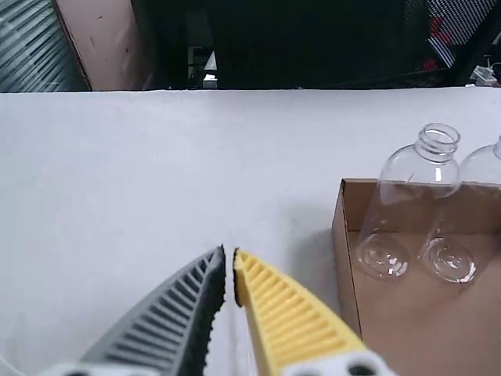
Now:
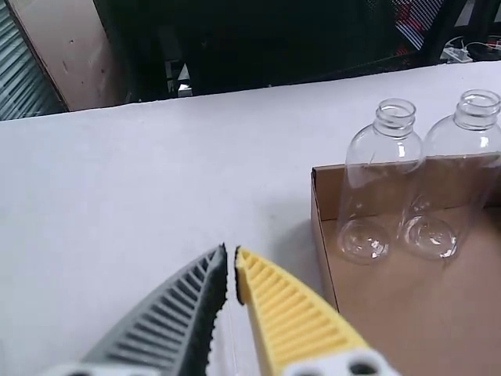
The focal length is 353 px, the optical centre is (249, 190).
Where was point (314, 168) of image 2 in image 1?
[343, 180]
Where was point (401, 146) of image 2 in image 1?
[438, 171]
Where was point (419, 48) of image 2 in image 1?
[449, 66]
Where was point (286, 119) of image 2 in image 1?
[314, 124]
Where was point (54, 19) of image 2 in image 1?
out of view
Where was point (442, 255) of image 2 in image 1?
[460, 280]
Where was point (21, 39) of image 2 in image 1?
[52, 10]
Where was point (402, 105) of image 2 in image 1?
[447, 131]
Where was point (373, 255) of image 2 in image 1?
[390, 271]
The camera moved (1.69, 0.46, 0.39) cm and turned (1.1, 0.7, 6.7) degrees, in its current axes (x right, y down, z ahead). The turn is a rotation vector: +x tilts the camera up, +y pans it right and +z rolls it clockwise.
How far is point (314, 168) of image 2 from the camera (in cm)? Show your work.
Same point in image 1: (343, 180)
Lens distortion: small
With the camera's turn undone = (343, 180) rotated by (-1.1, -0.7, -6.7) degrees = (337, 176)
Parallax in x = 337 - 314 = 23 px
Pixels from centre = 337 - 249 = 88 px
Depth = (focal length * move right - pixels from centre * move ahead) / parallax = (353 * 1.69 - 88 * 0.39) / 23 = (596.57 - 34.32) / 23 = 562.25 / 23 = 24.4 cm
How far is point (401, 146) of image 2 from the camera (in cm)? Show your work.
Same point in image 1: (438, 171)
Lens distortion: small
With the camera's turn undone = (438, 171) rotated by (-1.1, -0.7, -6.7) degrees = (429, 156)
Parallax in x = 429 - 401 = 28 px
Pixels from centre = 429 - 249 = 180 px
Depth = (focal length * move right - pixels from centre * move ahead) / parallax = (353 * 1.69 - 180 * 0.39) / 28 = (596.57 - 70.2) / 28 = 526.37 / 28 = 18.8 cm
